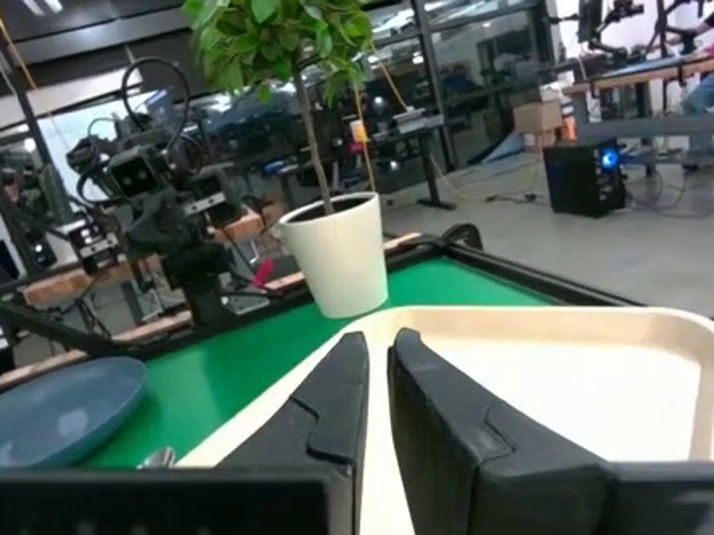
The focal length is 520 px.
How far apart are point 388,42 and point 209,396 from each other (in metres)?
5.168

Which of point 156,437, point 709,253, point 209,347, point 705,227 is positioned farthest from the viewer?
point 705,227

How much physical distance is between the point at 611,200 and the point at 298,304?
3326 mm

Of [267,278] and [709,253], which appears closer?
[267,278]

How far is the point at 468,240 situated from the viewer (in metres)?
0.838

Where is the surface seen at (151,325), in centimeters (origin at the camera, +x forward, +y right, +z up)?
(81.4, -32.3, -9.1)

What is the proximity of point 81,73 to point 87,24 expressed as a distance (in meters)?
0.423

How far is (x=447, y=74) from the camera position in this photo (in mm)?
5395

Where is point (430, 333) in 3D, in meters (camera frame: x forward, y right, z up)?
(0.563, 0.077, -0.070)

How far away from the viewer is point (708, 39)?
3.362m

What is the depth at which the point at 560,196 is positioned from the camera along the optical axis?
3.777 m

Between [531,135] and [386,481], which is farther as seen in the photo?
[531,135]

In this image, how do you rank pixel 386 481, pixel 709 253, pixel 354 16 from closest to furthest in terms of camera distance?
pixel 386 481, pixel 354 16, pixel 709 253

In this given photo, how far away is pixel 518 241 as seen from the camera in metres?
3.500

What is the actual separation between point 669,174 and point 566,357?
399.2 centimetres

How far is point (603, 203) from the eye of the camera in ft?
11.531

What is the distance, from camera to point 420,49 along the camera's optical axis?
17.295 feet

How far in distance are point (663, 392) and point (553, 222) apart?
3499 millimetres

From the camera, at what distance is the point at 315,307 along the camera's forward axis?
74.6cm

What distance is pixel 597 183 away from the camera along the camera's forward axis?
11.401 feet

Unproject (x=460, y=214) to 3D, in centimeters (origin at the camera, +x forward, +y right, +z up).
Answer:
(449.1, 87.2, 44.8)

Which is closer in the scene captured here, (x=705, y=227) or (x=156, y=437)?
(x=156, y=437)

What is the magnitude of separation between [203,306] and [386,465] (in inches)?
17.49
